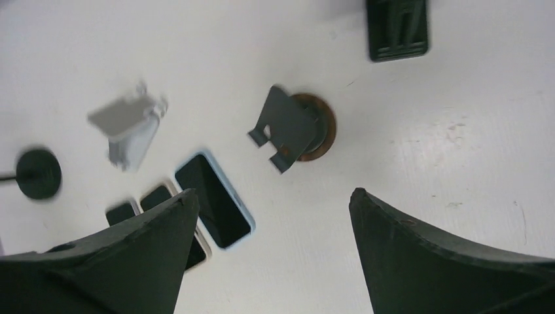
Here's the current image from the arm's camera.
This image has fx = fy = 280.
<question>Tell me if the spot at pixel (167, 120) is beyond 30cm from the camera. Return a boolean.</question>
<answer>True</answer>
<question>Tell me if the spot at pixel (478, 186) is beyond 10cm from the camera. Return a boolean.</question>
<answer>True</answer>
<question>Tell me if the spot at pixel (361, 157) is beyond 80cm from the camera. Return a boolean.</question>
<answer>False</answer>
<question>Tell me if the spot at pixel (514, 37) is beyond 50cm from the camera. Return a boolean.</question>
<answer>False</answer>
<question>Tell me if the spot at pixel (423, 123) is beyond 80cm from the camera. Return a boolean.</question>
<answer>False</answer>
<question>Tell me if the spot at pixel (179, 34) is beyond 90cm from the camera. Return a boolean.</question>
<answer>False</answer>
